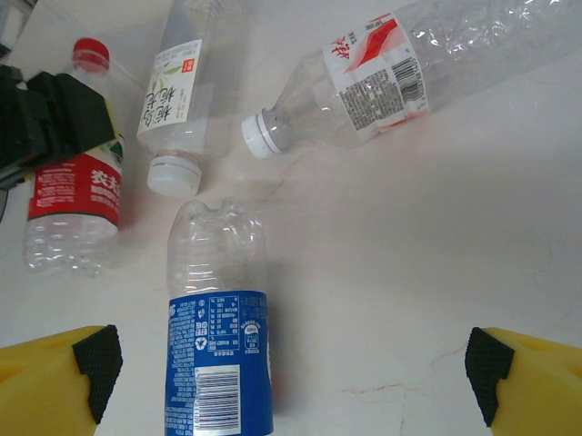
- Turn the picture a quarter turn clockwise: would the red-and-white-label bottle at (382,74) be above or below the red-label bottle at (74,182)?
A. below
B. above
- A
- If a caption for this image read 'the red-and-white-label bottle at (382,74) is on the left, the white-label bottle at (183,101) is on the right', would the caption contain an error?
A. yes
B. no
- A
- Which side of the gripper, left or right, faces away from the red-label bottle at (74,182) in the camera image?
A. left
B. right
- B
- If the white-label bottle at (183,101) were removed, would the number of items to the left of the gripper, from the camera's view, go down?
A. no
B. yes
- B
